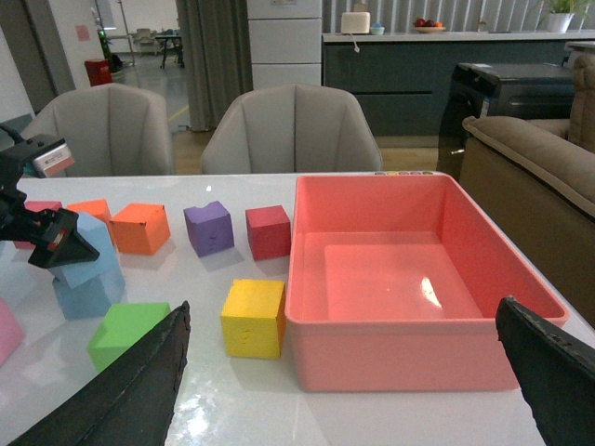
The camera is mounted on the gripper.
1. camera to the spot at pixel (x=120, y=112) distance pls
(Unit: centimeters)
105.2
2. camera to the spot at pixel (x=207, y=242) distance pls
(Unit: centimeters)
58.0
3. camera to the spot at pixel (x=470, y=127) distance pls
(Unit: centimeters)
166.3
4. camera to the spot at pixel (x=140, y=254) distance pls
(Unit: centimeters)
59.3
